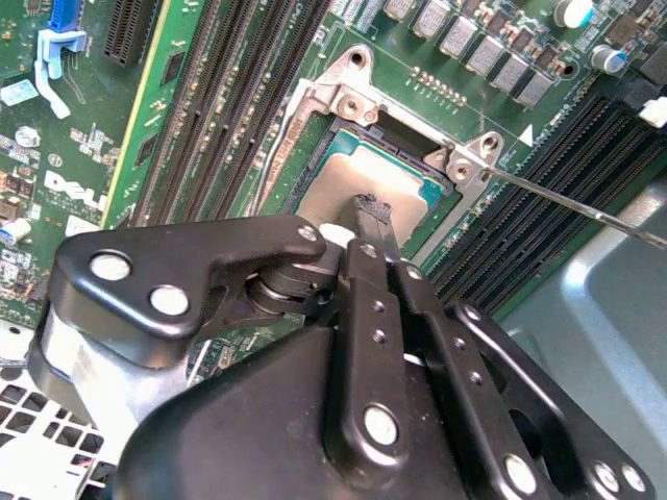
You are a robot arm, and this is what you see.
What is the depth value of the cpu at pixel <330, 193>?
15.2 cm.
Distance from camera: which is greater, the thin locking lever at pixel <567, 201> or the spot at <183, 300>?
The thin locking lever at pixel <567, 201>.
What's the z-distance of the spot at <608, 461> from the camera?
8.6 cm.
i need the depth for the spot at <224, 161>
15.2 cm.
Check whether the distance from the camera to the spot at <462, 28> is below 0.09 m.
Nope.
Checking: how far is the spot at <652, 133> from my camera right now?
14.1 cm.
